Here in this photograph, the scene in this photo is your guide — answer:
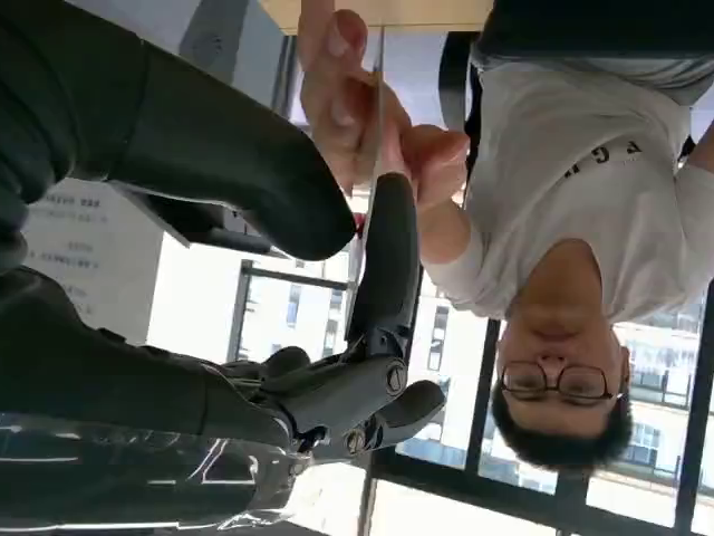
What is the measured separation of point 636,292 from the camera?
28.28 inches

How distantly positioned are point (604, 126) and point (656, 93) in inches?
4.39

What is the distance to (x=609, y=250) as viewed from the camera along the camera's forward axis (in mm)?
716

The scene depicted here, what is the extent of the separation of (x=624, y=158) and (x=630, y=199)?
0.065 metres

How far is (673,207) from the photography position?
0.707 meters

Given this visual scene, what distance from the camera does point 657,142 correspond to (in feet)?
2.392

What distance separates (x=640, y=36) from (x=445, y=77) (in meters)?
0.565

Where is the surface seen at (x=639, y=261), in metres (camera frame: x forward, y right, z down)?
(0.713, 0.422, -0.009)

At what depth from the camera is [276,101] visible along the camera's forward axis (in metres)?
1.375

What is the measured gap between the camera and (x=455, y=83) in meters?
0.858

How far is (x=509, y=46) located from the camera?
343mm

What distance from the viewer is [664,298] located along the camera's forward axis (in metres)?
0.717

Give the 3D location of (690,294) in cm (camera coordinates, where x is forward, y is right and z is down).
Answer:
(71.2, 49.8, 3.9)

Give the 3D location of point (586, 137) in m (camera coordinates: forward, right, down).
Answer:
(0.734, 0.351, -0.199)

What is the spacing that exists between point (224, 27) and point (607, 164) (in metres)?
0.918

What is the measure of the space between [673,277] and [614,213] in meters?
0.128

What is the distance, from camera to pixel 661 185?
71.2cm
